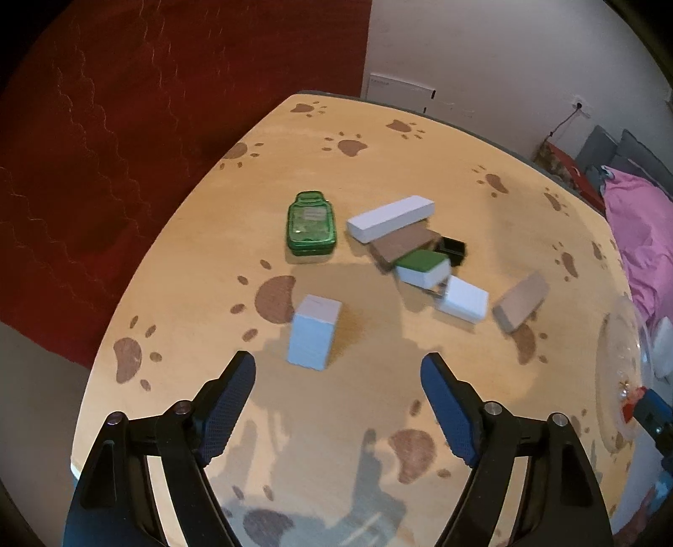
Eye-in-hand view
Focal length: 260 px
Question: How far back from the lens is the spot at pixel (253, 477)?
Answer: 14.5 cm

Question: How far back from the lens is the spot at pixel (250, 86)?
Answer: 29.3 cm

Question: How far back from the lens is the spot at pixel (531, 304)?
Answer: 21.0 cm

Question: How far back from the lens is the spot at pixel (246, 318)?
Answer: 20.1 cm

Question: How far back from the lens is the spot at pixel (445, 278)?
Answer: 20.3 cm

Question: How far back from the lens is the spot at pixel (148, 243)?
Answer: 23.0 cm

